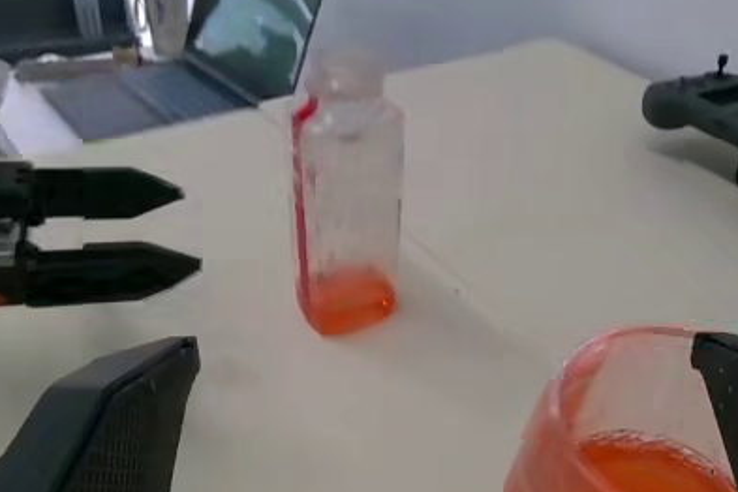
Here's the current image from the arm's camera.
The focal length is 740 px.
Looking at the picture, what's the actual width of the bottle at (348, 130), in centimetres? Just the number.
5.8
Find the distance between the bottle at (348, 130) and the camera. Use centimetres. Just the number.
36.8
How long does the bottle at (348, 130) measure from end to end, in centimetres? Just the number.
15.9
